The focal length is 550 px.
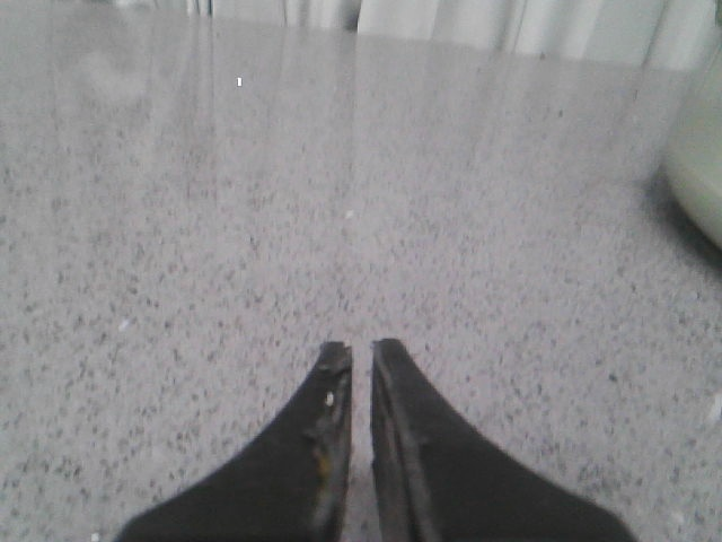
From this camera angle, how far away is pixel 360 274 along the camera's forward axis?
234 mm

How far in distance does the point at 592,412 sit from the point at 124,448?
0.474ft

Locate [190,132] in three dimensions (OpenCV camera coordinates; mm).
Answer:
(-104, -70, 339)

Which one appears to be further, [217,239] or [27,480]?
[217,239]

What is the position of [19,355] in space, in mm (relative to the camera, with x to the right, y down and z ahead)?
(-108, 34, 177)

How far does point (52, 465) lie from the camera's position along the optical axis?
14.7 cm

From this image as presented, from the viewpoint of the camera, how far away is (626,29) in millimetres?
615

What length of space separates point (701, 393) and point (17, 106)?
1.254 ft

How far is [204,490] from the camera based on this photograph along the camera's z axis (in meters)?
0.06

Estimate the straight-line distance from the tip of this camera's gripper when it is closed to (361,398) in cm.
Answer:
6.4

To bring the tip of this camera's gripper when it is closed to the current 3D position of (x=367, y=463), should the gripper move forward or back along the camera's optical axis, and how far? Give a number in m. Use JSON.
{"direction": "forward", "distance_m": 0.044}

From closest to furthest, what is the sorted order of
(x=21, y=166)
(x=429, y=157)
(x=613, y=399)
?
(x=613, y=399) → (x=21, y=166) → (x=429, y=157)

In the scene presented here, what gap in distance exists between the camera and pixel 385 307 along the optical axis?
0.715 ft

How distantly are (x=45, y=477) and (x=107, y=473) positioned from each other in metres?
0.01

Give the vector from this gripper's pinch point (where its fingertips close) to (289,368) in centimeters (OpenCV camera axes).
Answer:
(-2.4, 0.7, 7.0)

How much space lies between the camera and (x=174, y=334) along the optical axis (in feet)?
0.63

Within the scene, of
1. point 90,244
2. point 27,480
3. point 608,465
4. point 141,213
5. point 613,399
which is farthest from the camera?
point 141,213

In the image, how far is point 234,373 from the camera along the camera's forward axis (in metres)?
0.18

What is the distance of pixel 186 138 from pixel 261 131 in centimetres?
4.7

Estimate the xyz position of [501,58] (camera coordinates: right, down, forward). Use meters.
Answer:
(0.149, -0.202, 0.595)

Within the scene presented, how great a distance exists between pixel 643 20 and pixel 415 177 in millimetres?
451

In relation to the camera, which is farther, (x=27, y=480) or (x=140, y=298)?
(x=140, y=298)

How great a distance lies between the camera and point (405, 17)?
604mm

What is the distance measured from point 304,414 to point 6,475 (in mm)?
108

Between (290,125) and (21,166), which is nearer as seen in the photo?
(21,166)

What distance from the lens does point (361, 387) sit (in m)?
0.18

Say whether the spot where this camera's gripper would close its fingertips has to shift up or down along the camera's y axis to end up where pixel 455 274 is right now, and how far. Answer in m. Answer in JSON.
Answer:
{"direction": "up", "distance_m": 0.021}
